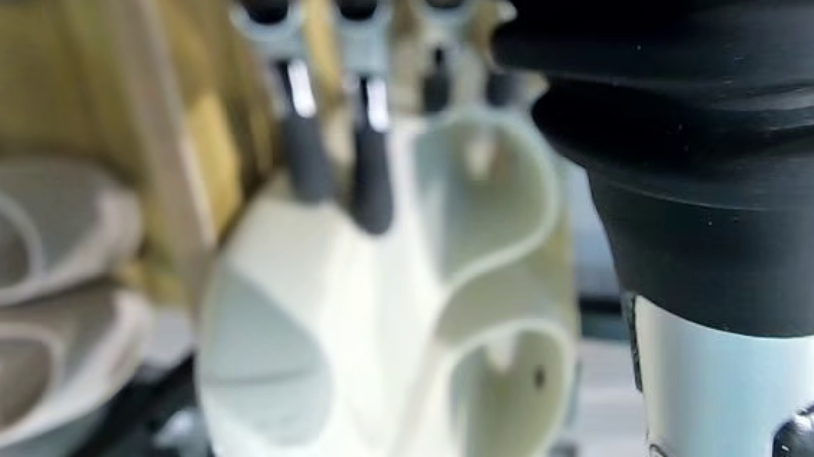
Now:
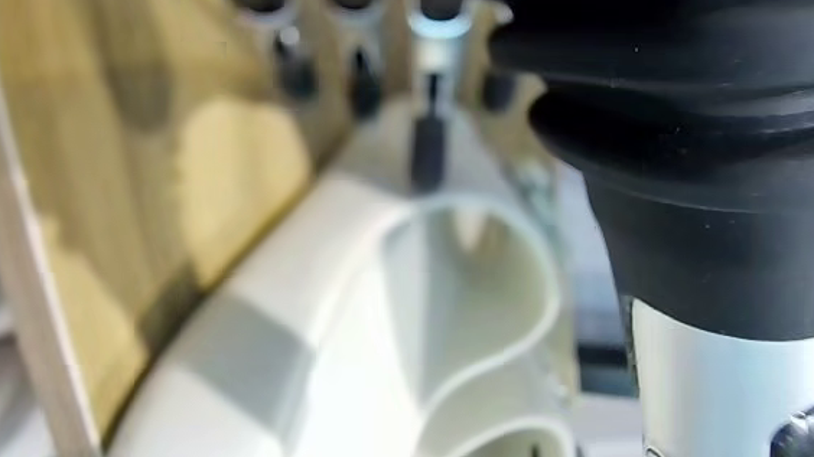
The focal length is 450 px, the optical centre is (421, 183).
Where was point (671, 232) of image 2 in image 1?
on the gripper
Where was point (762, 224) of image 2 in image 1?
on the gripper
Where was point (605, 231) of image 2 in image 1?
on the gripper
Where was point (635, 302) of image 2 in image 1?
on the gripper
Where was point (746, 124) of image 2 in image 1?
on the gripper
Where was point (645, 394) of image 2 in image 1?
on the gripper
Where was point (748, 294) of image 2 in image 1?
on the gripper
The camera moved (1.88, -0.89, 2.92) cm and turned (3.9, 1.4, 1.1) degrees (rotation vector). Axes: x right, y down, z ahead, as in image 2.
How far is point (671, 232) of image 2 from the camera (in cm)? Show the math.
In image 1: it moves with the camera, so can't triangulate
Estimated depth ~ 8.1 cm
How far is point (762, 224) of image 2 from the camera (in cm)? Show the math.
In image 1: it moves with the camera, so can't triangulate
Estimated depth ~ 7.1 cm
